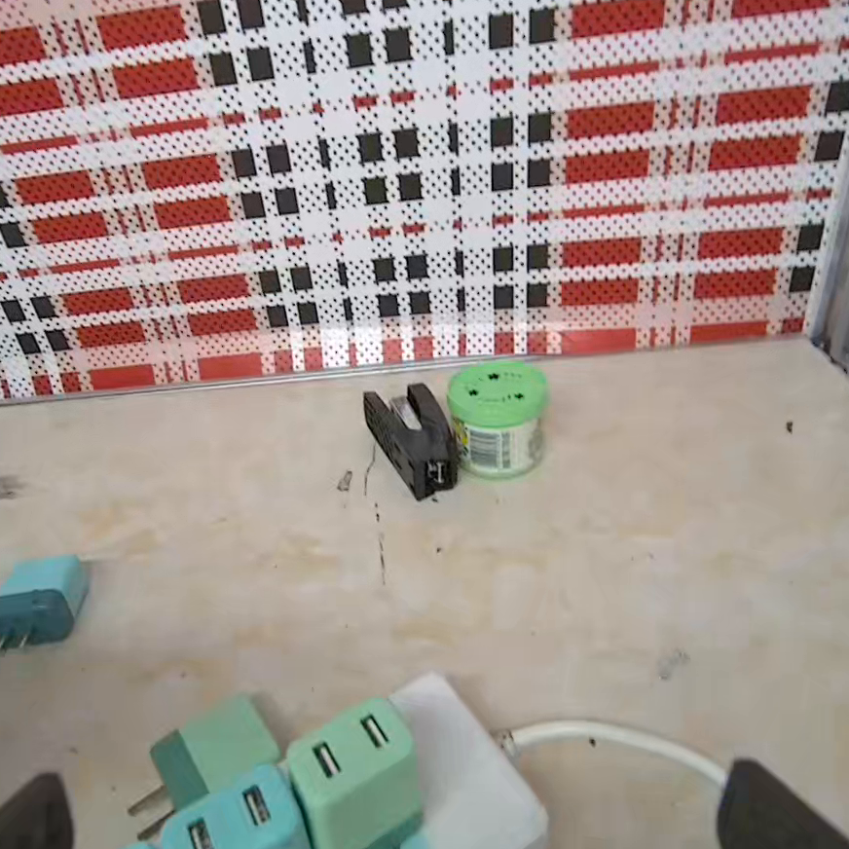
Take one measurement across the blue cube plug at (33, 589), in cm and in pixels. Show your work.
True size ≈ 4.7 cm
Endpoints: (30, 560), (39, 641)
Size in pixels = √((39 - 30)² + (641 - 560)²) = 81 px
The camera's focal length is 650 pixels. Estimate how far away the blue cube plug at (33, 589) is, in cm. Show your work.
Distance from the camera = focal length · true size / size in pixels = 650 · 4.7 / 81 = 37.7 cm
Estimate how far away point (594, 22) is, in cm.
49.1
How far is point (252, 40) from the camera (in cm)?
51.0
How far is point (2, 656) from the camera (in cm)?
37.0
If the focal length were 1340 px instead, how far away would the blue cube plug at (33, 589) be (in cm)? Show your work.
Distance from the camera = focal length · true size / size in pixels = 1340 · 4.7 / 81 = 77.8 cm
